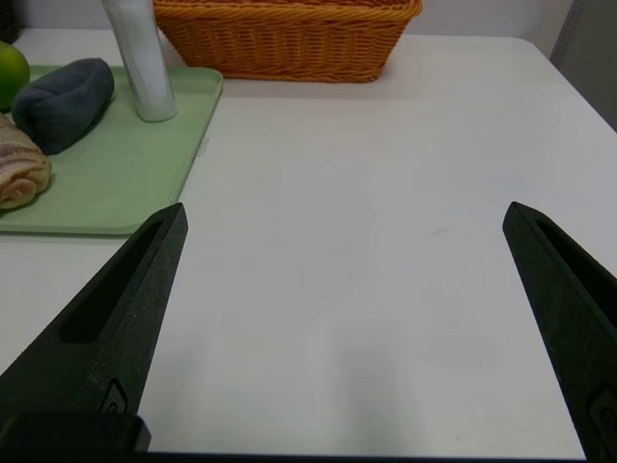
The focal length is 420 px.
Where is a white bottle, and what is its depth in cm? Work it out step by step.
Location: (143, 45)
Opposite edges: (123, 62), (161, 53)
Span in the image = √((161 − 123)² + (62 − 53)²) = 39 px
Real span ≈ 3.4 cm
Depth = focal length × real span / span in the image = 420 × 3.4 / 39 = 36.6 cm
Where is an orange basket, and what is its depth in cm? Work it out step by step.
Location: (322, 40)
Opposite edges: (170, 41), (396, 41)
Span in the image = 396 − 170 = 226 px
Real span ≈ 24.3 cm
Depth = focal length × real span / span in the image = 420 × 24.3 / 226 = 45.2 cm
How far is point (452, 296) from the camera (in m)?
0.27
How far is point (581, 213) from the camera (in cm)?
32.3
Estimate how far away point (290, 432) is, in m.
0.20
